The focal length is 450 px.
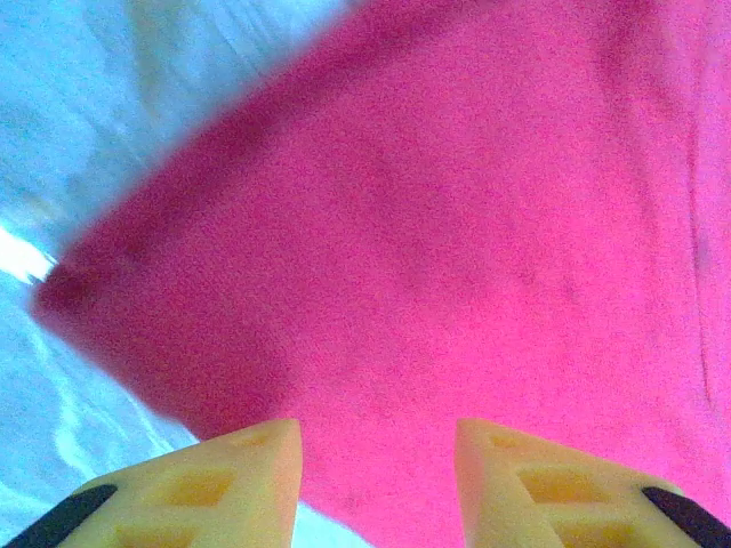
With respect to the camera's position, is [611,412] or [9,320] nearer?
[9,320]

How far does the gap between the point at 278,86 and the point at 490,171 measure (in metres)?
0.05

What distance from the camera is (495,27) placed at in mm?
89

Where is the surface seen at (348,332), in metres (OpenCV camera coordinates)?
(-0.005, 0.014, 0.109)

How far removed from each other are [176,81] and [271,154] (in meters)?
0.02

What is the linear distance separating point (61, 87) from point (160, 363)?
5.6 centimetres

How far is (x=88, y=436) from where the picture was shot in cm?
9.9

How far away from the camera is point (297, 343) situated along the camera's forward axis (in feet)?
0.35

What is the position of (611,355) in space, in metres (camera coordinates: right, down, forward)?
(0.079, 0.027, 0.146)

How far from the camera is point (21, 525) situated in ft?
0.34

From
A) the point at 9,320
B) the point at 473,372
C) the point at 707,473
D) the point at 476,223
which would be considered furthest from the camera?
the point at 707,473

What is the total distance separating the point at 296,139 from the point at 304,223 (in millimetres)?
17

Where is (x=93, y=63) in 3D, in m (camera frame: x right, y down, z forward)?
(-0.045, -0.034, 0.071)

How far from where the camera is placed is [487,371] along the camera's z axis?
0.426 feet

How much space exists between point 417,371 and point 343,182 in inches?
2.23

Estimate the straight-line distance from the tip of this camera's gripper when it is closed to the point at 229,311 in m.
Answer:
0.04

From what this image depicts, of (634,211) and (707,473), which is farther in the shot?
(707,473)

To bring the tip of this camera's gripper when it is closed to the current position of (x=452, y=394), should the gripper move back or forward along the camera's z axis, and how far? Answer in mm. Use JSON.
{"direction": "forward", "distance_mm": 37}

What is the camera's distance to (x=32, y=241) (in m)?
0.08

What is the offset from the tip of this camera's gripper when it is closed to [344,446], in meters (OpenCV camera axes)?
(-0.009, 0.013, 0.032)

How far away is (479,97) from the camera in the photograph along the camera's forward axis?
0.09 meters

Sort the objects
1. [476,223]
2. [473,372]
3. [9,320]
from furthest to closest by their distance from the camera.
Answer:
[473,372]
[476,223]
[9,320]

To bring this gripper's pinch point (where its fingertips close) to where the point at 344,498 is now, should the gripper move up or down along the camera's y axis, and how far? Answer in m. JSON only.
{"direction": "down", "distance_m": 0.032}

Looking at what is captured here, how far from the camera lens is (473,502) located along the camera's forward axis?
7.9cm

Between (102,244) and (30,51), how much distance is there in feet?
0.11

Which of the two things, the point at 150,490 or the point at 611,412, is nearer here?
the point at 150,490

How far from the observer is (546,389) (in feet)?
0.47
